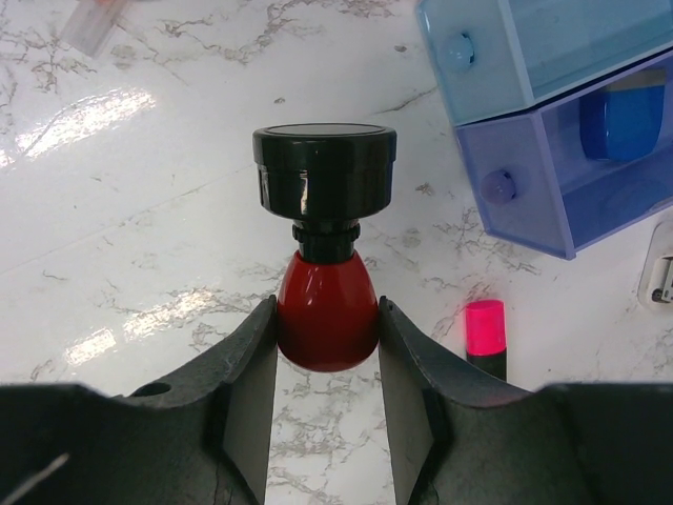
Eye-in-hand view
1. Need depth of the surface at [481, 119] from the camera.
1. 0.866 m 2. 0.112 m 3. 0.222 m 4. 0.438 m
3
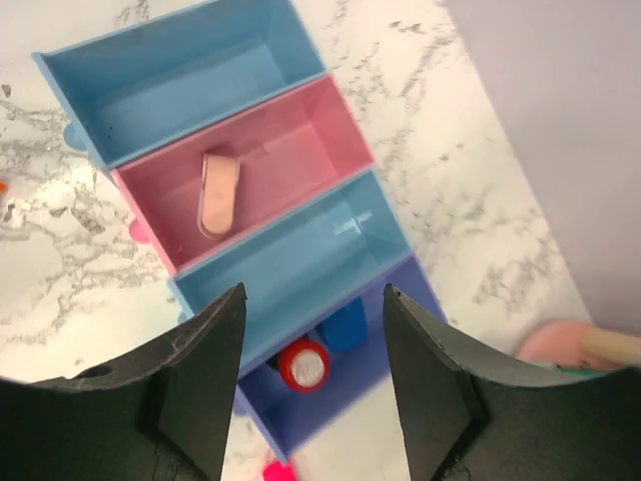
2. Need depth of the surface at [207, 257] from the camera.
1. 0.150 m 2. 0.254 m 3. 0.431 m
2
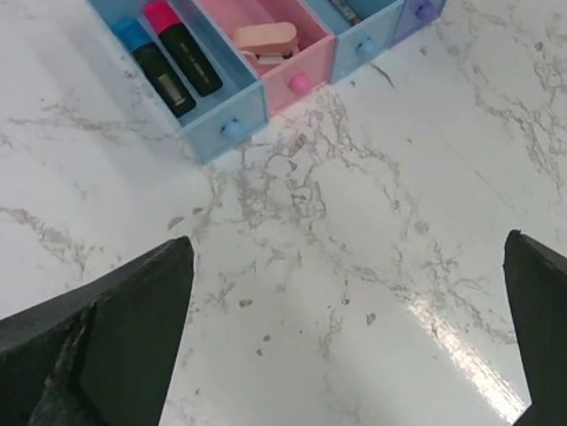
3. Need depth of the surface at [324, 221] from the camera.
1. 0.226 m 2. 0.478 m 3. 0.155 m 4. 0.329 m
2
